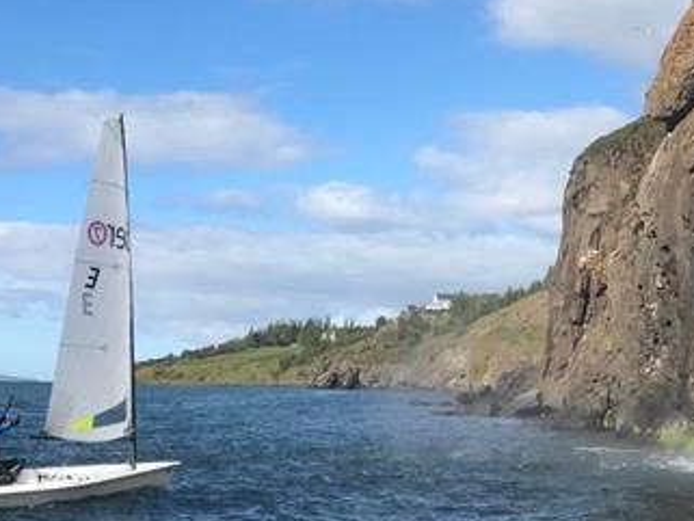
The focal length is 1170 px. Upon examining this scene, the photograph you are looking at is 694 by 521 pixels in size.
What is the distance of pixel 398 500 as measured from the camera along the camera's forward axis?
130ft

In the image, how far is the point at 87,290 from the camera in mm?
39214

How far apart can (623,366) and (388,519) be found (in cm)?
4012

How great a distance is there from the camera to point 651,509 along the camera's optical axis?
33.9m

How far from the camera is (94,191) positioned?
39.0m

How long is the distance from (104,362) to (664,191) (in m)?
40.2

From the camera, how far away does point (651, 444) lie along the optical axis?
197 feet

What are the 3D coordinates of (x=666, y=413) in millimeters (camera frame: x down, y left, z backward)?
(8544, -17762, -63386)

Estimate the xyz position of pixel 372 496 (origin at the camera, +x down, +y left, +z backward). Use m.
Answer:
(8.17, -0.99, -41.08)

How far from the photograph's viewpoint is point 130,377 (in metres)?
39.6

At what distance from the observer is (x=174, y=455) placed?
58.1m

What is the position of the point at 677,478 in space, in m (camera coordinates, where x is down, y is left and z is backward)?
(7.94, -12.00, -41.43)

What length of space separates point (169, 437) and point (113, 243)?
33281 mm

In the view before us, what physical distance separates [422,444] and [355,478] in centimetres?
1833

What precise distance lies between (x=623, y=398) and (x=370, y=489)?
103 feet

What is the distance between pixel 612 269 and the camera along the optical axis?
76989mm

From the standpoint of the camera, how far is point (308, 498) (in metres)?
40.6
